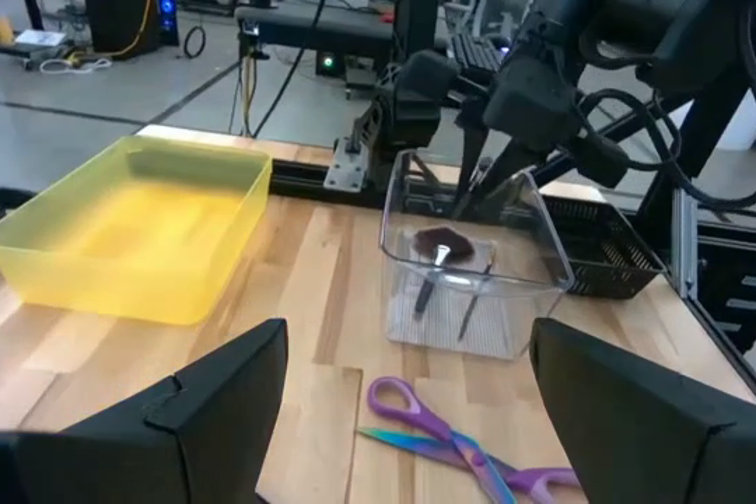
**Which side of the fingers is the brush near (440,244) on, and how far over?**
2.8 inches right

**Teleop check — nudging the hand 30 inches forward, would it still be short of the brush near (440,244)? Yes or no?**
no

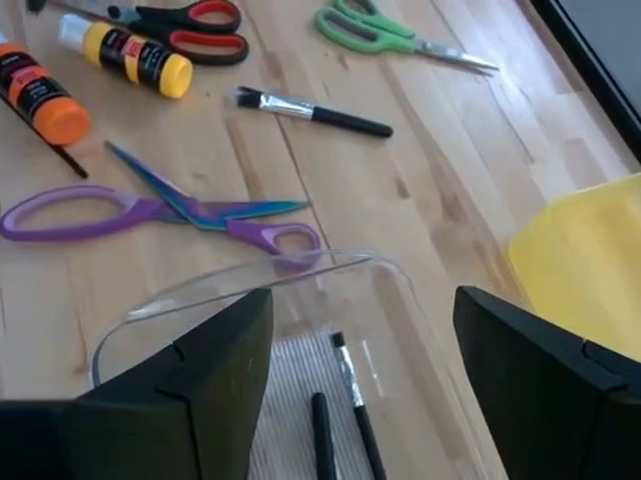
**Which side of the fingers is the thinner brush near (253,99) on, and how far over?**
3.1 inches left

**Teleop check — nudging the hand 7 inches forward, would it still be short of the thinner brush near (253,99)? Yes or no?**
yes

